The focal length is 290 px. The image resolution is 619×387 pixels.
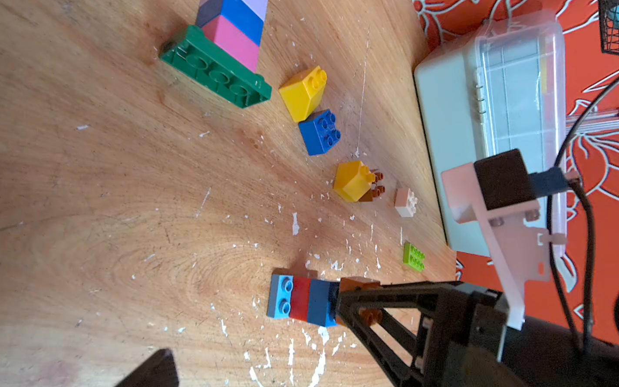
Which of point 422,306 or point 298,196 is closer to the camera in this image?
point 422,306

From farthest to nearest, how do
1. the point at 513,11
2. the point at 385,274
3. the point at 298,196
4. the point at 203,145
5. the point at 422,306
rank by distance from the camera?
the point at 513,11 → the point at 385,274 → the point at 298,196 → the point at 203,145 → the point at 422,306

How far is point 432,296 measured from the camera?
0.180 meters

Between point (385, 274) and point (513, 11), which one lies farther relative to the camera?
point (513, 11)

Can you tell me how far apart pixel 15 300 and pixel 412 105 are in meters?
0.543

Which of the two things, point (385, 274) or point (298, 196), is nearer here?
point (298, 196)

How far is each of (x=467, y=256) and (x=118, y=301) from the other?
2.668 feet

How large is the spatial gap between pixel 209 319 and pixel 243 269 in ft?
0.130

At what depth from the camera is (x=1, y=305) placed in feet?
0.406

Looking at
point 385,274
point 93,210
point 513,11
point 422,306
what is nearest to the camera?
point 93,210

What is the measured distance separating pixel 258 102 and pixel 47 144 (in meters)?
0.120

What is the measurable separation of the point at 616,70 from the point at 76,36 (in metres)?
0.866

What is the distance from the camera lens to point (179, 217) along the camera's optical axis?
0.605 ft

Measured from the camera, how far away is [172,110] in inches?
7.30

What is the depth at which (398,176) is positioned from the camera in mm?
463

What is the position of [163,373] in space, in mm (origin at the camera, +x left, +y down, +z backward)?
(46, 53, -93)

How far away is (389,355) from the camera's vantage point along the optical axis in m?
0.197

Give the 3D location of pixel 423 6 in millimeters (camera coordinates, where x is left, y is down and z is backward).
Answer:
(-224, -340, -566)

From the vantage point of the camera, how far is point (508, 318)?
0.155m

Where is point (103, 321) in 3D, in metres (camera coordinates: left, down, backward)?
(0.105, 0.061, -0.150)

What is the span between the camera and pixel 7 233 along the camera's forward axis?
0.126 metres

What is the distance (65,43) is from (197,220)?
0.352 feet

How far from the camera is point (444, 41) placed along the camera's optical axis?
2.036 ft
